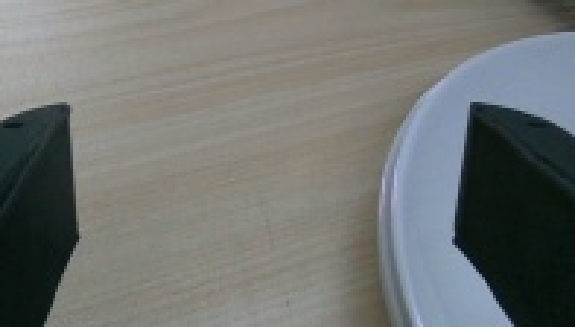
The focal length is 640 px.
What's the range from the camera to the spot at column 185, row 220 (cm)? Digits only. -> 16.8
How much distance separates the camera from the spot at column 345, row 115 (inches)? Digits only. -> 8.1
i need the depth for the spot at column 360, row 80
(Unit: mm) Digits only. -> 219
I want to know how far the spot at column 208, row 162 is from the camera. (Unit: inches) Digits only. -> 7.2
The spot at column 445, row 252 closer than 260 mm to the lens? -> yep
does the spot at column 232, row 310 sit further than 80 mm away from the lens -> yep
